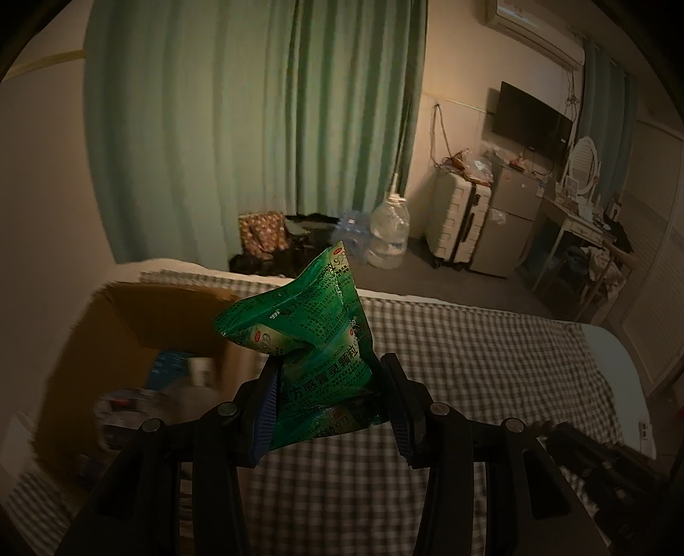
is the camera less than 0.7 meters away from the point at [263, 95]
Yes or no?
no

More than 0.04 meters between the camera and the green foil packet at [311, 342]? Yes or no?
yes

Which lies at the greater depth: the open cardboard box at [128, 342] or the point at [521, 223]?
the point at [521, 223]

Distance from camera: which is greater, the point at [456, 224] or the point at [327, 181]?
the point at [327, 181]

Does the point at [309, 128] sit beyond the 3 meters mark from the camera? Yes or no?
no

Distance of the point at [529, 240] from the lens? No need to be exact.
1.6 meters

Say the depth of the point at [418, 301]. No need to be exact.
0.5 meters

